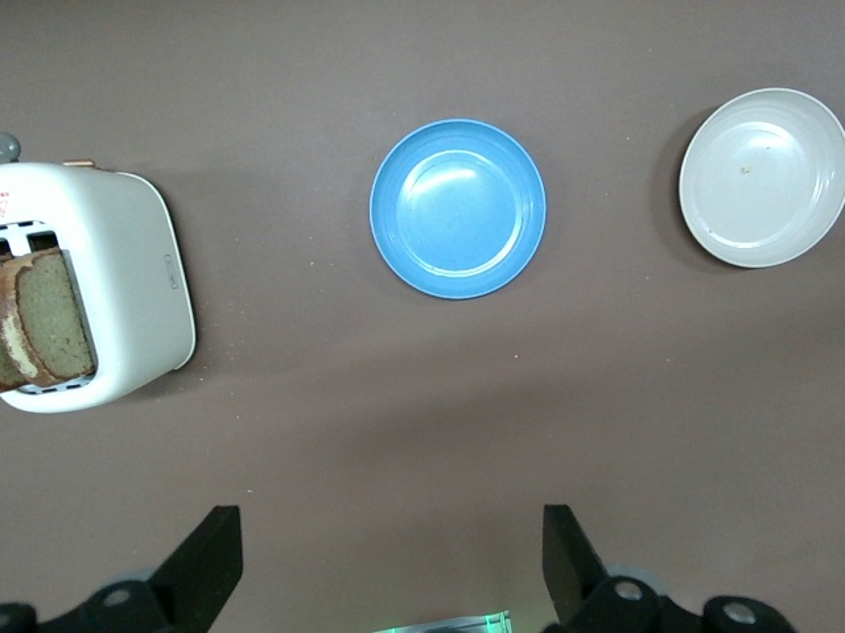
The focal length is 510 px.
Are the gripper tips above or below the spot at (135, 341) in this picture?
Below.
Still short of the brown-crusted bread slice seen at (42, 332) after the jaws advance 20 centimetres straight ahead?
Yep.
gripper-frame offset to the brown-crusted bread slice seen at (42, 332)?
Left by 295 millimetres / up by 32 millimetres / forward by 241 millimetres.
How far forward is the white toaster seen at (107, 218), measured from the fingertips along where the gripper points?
312 millimetres.
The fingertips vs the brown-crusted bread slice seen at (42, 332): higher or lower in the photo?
Lower.
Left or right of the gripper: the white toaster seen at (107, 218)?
Left.
